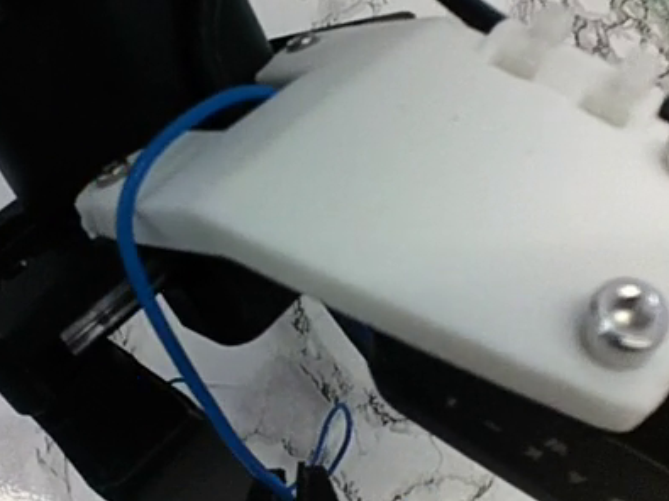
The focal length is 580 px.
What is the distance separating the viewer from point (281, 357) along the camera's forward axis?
233mm

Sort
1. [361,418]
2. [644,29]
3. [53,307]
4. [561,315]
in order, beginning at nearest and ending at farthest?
[561,315] < [53,307] < [361,418] < [644,29]

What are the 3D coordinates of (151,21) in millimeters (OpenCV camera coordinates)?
(-25, -32, 75)

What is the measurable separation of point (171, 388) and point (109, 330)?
1.7 centimetres

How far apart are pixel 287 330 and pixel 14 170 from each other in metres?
0.165

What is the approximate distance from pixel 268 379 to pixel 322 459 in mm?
39

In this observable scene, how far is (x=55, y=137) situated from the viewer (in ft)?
0.252

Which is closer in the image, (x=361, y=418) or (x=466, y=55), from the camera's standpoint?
(x=466, y=55)

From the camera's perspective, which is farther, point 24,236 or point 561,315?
point 24,236

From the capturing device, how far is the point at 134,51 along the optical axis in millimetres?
75

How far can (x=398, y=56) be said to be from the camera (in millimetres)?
66

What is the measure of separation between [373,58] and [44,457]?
222mm

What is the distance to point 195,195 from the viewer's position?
0.198 feet

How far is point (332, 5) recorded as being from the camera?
32.4cm

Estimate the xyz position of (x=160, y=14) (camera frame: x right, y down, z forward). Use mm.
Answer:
(-24, -33, 75)

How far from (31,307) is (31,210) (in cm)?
2.7

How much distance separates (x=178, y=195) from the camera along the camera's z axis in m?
0.062

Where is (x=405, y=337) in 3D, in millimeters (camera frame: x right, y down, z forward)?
(6, 7, 49)

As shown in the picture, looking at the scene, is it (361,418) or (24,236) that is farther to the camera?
(361,418)

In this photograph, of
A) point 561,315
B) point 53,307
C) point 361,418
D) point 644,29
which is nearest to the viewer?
point 561,315

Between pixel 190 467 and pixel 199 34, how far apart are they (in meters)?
0.065

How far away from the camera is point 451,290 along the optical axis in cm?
4.8

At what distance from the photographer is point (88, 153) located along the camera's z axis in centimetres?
7.8
